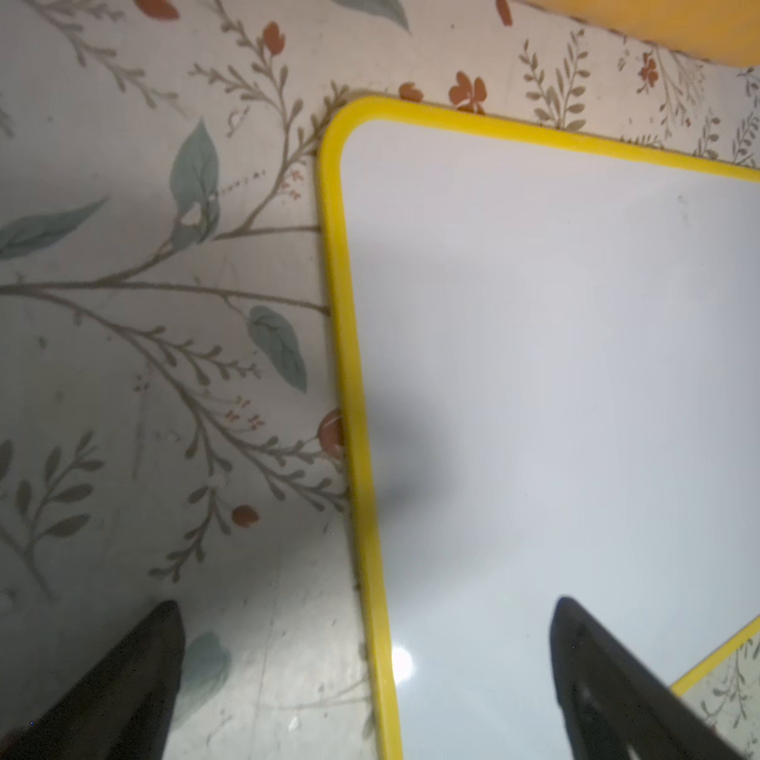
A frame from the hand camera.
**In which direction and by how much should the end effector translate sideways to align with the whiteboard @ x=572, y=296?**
Right 7.8 cm.

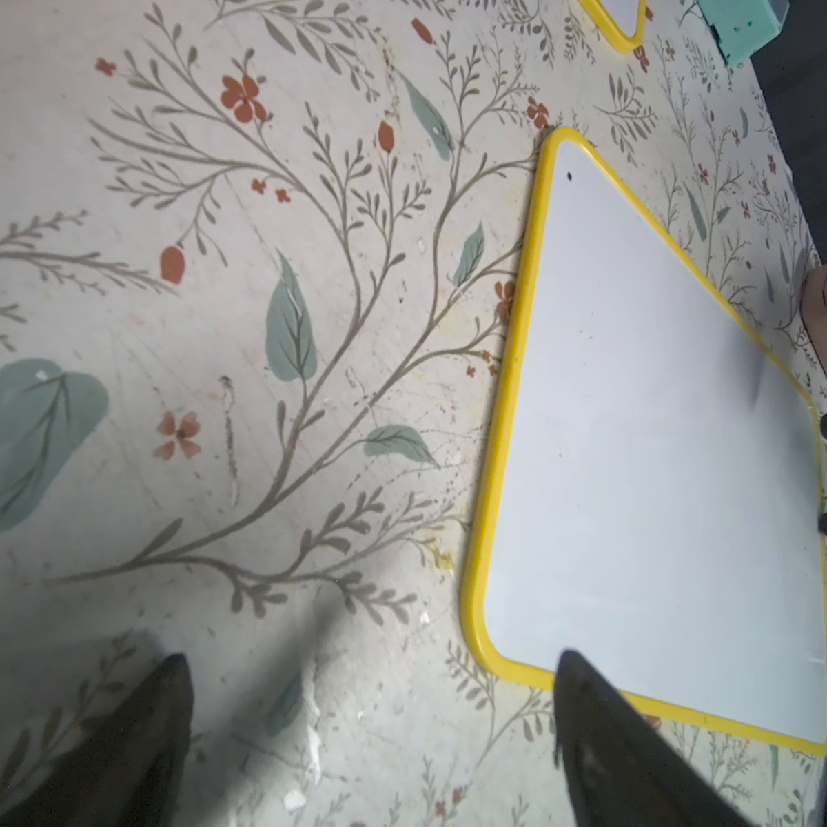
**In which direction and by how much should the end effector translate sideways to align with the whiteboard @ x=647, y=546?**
Right 12.0 cm.

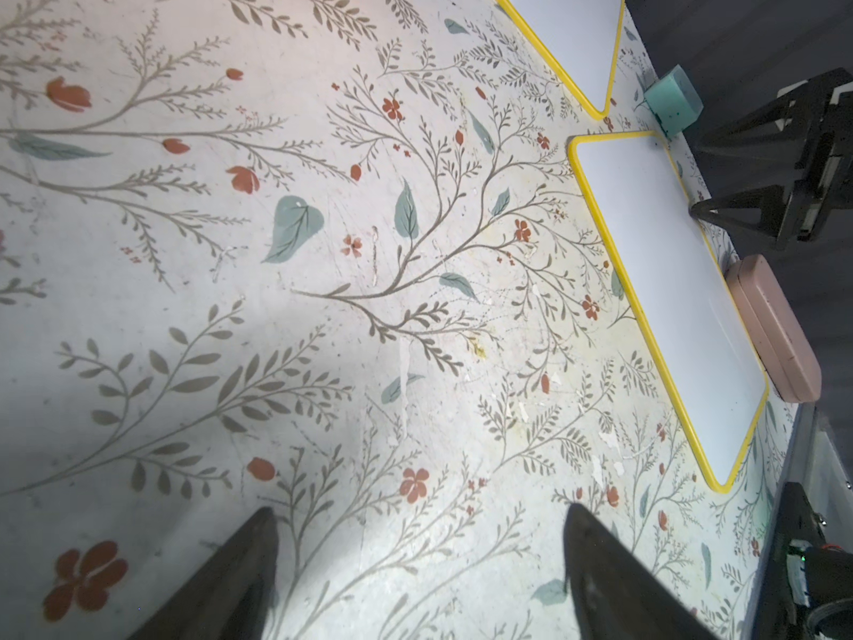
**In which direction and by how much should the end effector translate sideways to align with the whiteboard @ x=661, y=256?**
Right 23.3 cm.

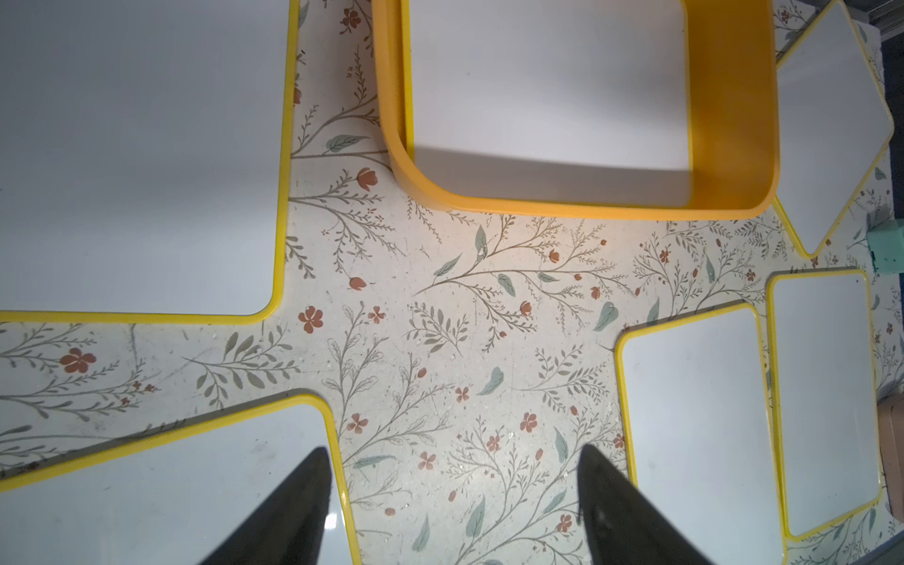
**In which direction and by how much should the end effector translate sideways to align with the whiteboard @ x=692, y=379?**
Right 25.8 cm.

